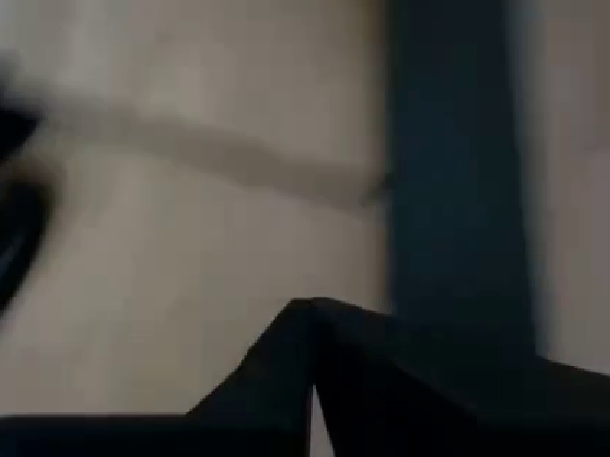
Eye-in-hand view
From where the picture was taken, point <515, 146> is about 8 inches away.
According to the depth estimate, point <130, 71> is 10 inches from the camera.
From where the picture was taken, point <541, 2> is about 9 inches away.
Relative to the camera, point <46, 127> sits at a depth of 10 inches.
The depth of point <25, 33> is 10 inches.
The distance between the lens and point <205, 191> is 9 inches.
